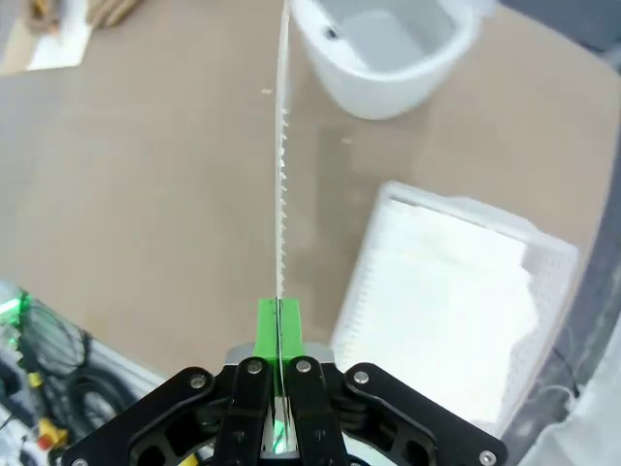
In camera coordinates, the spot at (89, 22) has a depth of 38.4 cm.
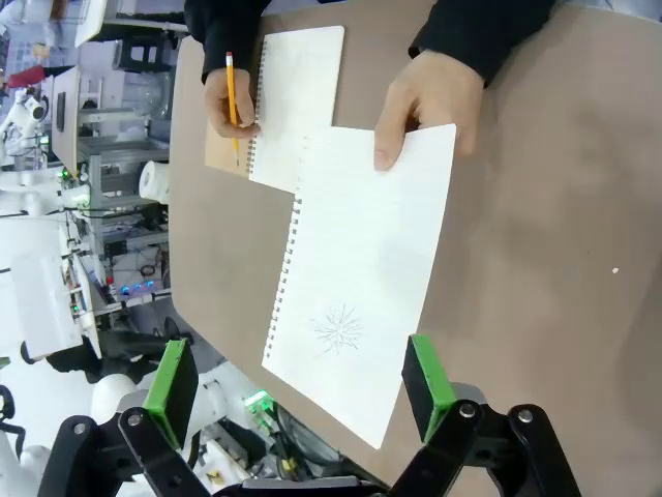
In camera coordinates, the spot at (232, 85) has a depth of 43.2 cm.
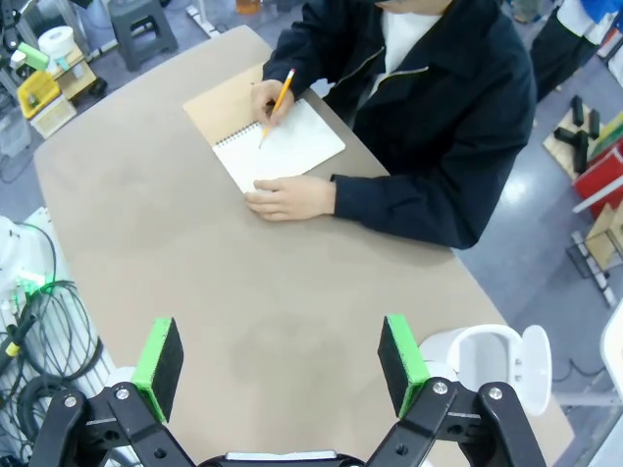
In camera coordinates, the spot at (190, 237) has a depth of 58.9 cm.
